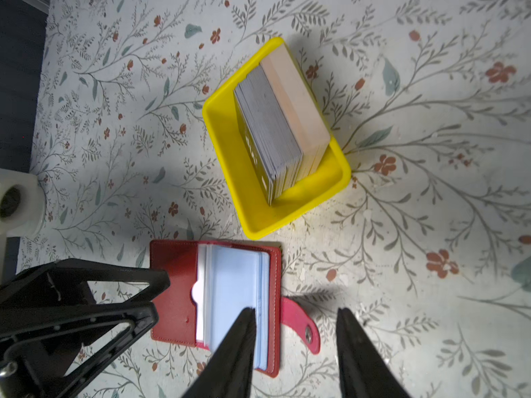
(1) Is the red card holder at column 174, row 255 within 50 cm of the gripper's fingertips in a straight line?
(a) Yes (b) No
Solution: a
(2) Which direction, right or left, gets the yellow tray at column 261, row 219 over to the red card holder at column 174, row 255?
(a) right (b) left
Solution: b
